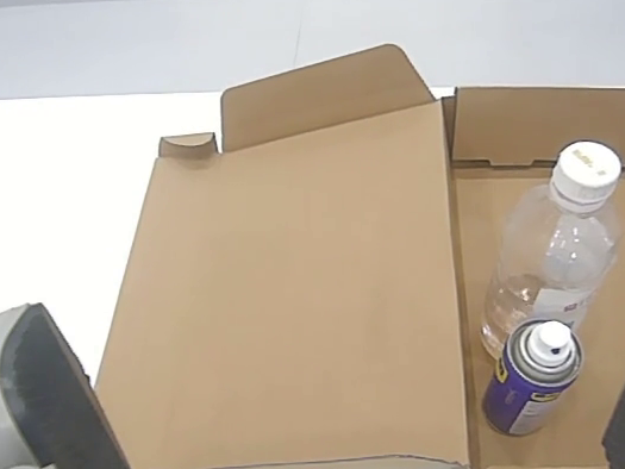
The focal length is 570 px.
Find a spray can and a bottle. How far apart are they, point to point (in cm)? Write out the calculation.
Spray can: pixel (535, 377), depth ≈ 31.5 cm
Bottle: pixel (560, 245), depth ≈ 30.2 cm
Difference in the image plane ≈ 7.2 cm
Depth difference = 31.5 - 30.2 = 1.3 cm
Straight-line distance = √(difference in the image plane² + depth difference²) = √(7.2² + 1.3²) = 7.3 cm
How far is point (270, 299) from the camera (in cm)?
42.7
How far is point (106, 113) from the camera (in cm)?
57.6
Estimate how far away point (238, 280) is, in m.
0.444
